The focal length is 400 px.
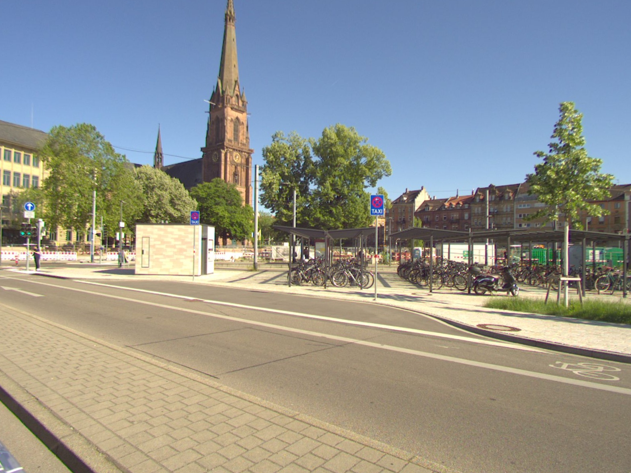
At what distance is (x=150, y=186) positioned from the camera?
70976 millimetres

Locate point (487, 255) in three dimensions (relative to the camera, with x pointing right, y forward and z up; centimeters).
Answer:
(1986, 4710, -211)

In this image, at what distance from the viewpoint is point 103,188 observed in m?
60.9

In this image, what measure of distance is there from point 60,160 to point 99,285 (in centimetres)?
5178

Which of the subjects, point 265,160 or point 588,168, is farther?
point 265,160

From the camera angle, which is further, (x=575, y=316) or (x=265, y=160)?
(x=265, y=160)

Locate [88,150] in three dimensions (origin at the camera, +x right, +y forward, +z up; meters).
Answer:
(-35.77, 61.57, 13.15)

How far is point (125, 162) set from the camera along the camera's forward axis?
65721 millimetres

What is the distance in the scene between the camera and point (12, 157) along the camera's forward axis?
69.4 m

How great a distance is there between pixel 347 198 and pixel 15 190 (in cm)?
5954

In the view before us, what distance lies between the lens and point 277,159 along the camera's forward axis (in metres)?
63.7

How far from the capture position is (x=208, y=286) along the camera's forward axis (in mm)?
16515

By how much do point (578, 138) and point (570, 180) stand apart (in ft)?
4.04

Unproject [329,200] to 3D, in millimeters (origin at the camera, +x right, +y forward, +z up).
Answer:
(1904, 57239, 5025)

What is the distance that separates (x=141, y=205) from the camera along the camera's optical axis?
2585 inches

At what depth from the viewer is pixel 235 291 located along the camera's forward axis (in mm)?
14803

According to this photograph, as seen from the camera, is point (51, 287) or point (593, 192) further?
point (51, 287)

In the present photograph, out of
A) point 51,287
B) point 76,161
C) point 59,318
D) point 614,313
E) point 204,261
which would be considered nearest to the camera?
point 59,318

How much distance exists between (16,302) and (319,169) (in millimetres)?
52100

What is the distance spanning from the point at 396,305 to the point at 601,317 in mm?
4876

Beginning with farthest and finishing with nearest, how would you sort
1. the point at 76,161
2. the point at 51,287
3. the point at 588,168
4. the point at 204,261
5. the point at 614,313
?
the point at 76,161, the point at 204,261, the point at 51,287, the point at 588,168, the point at 614,313

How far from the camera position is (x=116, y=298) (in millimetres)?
12237

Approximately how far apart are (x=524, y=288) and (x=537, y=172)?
811 cm
